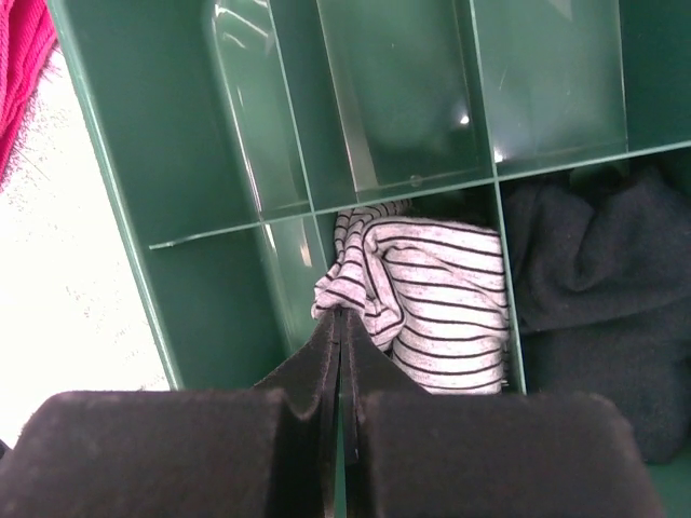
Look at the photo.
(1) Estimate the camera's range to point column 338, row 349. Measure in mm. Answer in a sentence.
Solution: I'd say 104 mm.
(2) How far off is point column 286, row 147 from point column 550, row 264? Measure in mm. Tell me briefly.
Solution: Roughly 132 mm in a straight line.
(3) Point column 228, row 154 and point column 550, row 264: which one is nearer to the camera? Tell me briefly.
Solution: point column 550, row 264
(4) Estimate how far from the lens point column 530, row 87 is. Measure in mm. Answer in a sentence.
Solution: The depth is 178 mm.
